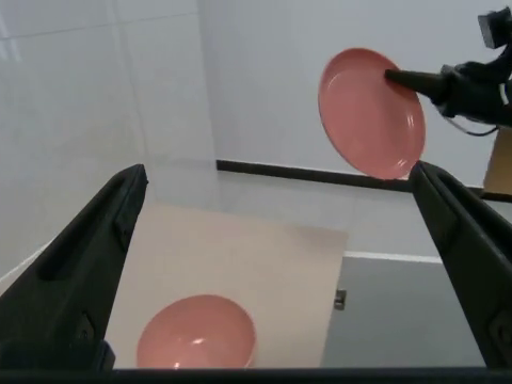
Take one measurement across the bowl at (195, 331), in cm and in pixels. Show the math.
True size ≈ 14.2 cm
Endpoints: (142, 332), (253, 330)
Apparent size = √((253 − 142)² + (332 − 330)²) = 111 px
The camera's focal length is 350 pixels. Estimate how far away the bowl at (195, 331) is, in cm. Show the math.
Distance = focal length × true size ÷ apparent size = 350 × 14.2 ÷ 111 = 44.8 cm
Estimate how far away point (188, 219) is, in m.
0.81
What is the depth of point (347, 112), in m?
0.47
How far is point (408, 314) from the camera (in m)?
0.73
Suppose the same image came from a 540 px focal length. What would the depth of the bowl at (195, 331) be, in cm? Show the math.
Distance = focal length × true size ÷ apparent size = 540 × 14.2 ÷ 111 = 69.1 cm
